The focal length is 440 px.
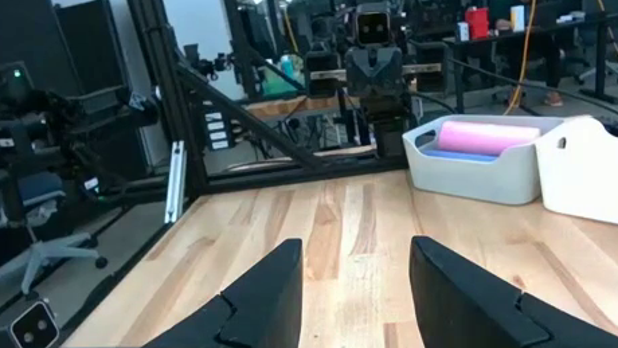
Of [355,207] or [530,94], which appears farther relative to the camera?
[530,94]

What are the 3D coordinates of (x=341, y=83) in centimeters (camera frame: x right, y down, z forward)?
(4.5, -12.2, 60.0)

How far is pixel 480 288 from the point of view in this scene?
7.6 centimetres

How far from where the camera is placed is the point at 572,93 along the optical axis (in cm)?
439.7

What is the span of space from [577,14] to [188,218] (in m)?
4.642

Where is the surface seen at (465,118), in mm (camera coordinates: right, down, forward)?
(245, -86, 682)

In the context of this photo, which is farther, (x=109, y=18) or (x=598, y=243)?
(x=109, y=18)

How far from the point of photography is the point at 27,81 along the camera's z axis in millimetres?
767

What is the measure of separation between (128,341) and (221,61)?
2163mm

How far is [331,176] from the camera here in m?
0.774

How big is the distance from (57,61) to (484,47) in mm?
3821

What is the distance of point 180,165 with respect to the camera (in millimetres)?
777

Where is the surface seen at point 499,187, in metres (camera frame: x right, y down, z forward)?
(0.242, 0.017, 0.548)

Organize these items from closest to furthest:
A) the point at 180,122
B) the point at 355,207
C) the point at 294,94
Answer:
the point at 355,207
the point at 180,122
the point at 294,94

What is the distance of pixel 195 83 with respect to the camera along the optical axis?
77.0 centimetres

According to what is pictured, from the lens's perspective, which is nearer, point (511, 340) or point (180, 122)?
point (511, 340)

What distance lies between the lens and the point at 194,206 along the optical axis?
773mm

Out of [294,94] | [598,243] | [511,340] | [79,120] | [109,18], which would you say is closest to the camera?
[511,340]

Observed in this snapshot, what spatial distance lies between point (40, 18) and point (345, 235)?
3560 millimetres

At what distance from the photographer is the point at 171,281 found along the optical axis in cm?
51.9

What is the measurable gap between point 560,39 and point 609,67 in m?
0.601

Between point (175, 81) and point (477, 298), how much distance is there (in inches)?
29.81

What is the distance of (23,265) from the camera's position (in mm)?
2648
